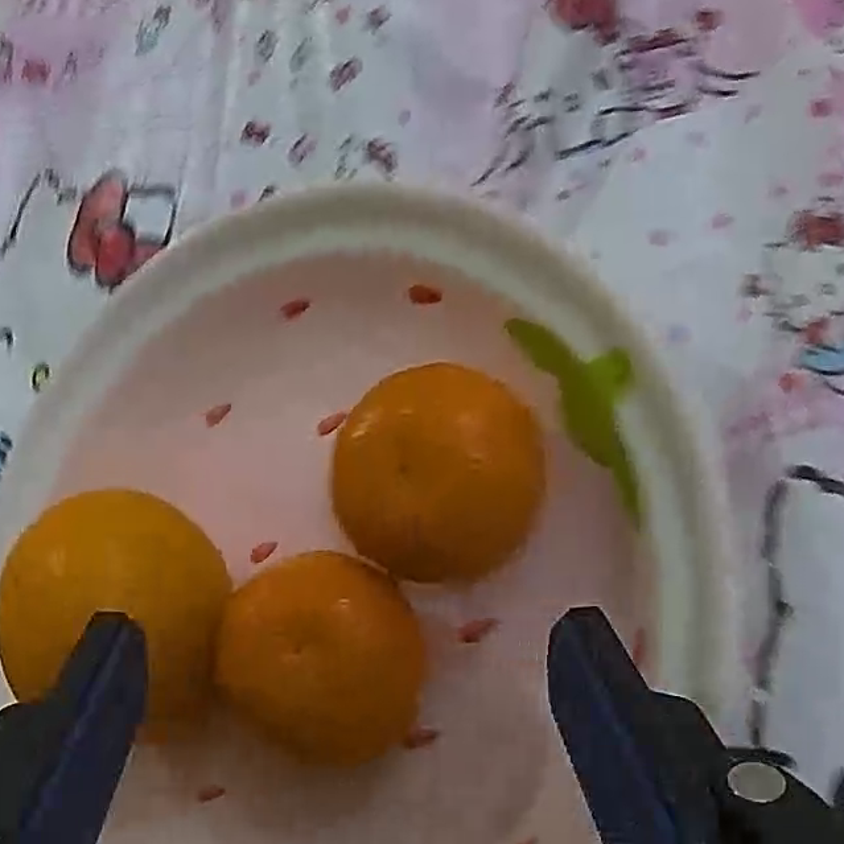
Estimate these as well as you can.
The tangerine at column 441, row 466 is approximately forty-two millimetres in width.
